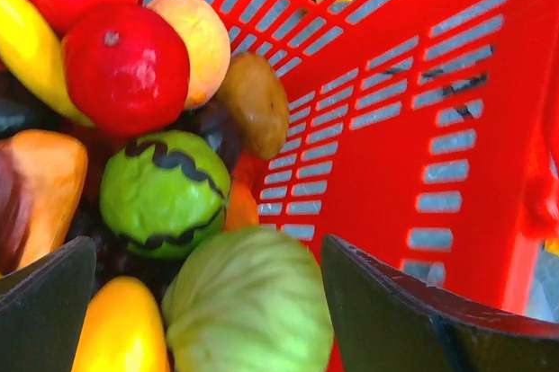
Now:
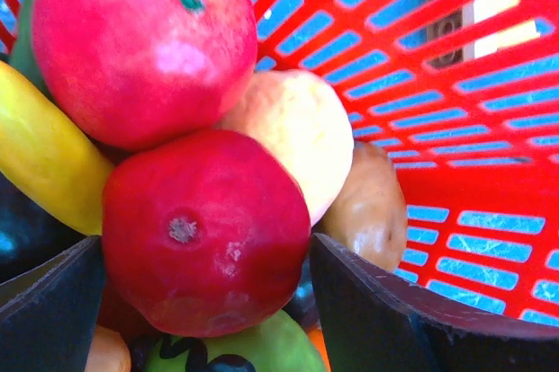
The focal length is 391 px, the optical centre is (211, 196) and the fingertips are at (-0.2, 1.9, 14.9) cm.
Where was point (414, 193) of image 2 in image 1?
[293, 90]
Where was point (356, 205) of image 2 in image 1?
[242, 83]
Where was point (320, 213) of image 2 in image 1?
[212, 80]
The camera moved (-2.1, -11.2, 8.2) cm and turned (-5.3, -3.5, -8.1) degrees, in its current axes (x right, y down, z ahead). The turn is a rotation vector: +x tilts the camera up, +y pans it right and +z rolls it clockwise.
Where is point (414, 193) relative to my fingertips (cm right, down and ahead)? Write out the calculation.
Match in image 1: (293, 90)
Lens distortion: small
Without the rotation = (293, 90) rotated by (5.3, 3.5, 8.1) degrees = (339, 63)
Shift in y = 63 − 193 = -130 px
Pixels from centre = 63 − 196 = -133 px
Depth = (focal length × move down − pixels from centre × move ahead) ÷ shift = (391 × (-11.2) − (-133) × 8.2) ÷ (-130) = (-4379.2 − (-1090.6)) ÷ (-130) = -3288.6 ÷ (-130) = 25.3 cm
Right of the camera ≈ 13.3 cm
Down from the camera ≈ -0.2 cm
From the fingertips = (right, down, depth) − fingertips = (13.3, -0.2, 25.3) − (-0.2, 1.9, 14.9) = (13.5, -2.1, 10.4) cm
Would the fingertips close on that exact spot? no
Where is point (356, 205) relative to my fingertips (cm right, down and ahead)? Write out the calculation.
Match in image 1: (242, 83)
Lens distortion: small
Without the rotation = (242, 83) rotated by (5.3, 3.5, 8.1) degrees = (286, 49)
Shift in y = 49 − 205 = -156 px
Pixels from centre = 49 − 196 = -147 px
Depth = (focal length × move down − pixels from centre × move ahead) ÷ shift = (391 × (-11.2) − (-147) × 8.2) ÷ (-156) = (-4379.2 − (-1205.4)) ÷ (-156) = -3173.8 ÷ (-156) = 20.3 cm
Right of the camera = (x − centre x) × depth ÷ focal length = (356 − 211) × 20.3 ÷ 391 = 7.5 cm
Down from the camera = (y − centre y) × depth ÷ focal length = (205 − 196) × 20.3 ÷ 391 = 0.5 cm
From the fingertips = (right, down, depth) − fingertips = (7.5, 0.5, 20.3) − (-0.2, 1.9, 14.9) = (7.7, -1.4, 5.4) cm
Would the fingertips close on that exact spot? no
